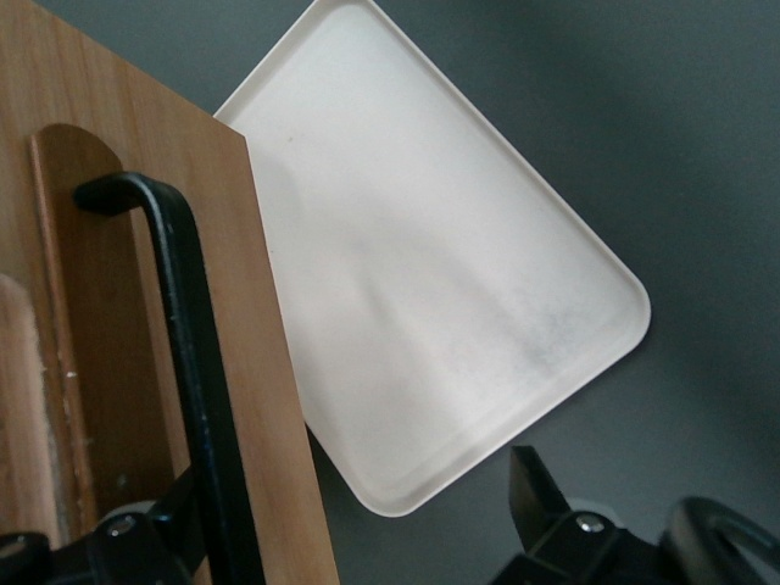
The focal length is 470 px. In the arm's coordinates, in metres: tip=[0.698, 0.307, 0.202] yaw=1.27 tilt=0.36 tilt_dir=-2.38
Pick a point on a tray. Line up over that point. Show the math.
Tray: pixel (427, 280)
Going straight down, the gripper lands at: (473, 372)
Error right in the picture ≈ -0.035 m
Error up in the picture ≈ 0.072 m
Picture right, in the arm's axes = (cos(yaw), sin(yaw)) = (cos(1.27), sin(1.27)) = (0.296, 0.955)
Picture up, in the arm's axes = (-sin(yaw), cos(yaw)) = (-0.955, 0.296)
Move = error right · picture right + error up · picture up = -0.035 · (0.296, 0.955) + 0.072 · (-0.955, 0.296) = (-0.079, -0.012) m
New position = tip + move = (0.698, 0.307) + (-0.079, -0.012) = (0.619, 0.295) m
Length of the move = √((-0.079)² + (-0.012)²) = 0.080 m
Lined up before moving (within 0.02 m)? 0.080 ≥ 0.02, so no
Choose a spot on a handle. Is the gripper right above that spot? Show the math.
Handle: pixel (196, 355)
Going straight down, the gripper lands at: (473, 372)
Error right in the picture ≈ -0.028 m
Error up in the picture ≈ 0.036 m
Picture right, in the arm's axes = (cos(yaw), sin(yaw)) = (cos(1.27), sin(1.27)) = (0.296, 0.955)
Picture up, in the arm's axes = (-sin(yaw), cos(yaw)) = (-0.955, 0.296)
Move = error right · picture right + error up · picture up = -0.028 · (0.296, 0.955) + 0.036 · (-0.955, 0.296) = (-0.043, -0.016) m
New position = tip + move = (0.698, 0.307) + (-0.043, -0.016) = (0.655, 0.291) m
Length of the move = √((-0.043)² + (-0.016)²) = 0.046 m
Lined up (within 0.02 m)? 0.046 ≥ 0.02, so no
